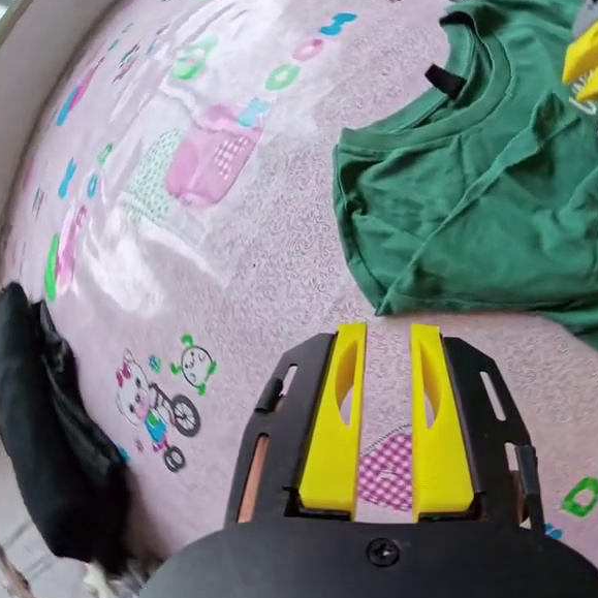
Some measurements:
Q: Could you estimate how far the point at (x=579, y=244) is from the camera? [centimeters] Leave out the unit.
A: 13.3
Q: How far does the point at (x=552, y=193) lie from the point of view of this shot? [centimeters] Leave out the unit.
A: 15.2
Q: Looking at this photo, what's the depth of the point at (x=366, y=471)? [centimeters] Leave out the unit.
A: 21.5
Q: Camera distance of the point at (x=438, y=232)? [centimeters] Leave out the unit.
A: 18.2
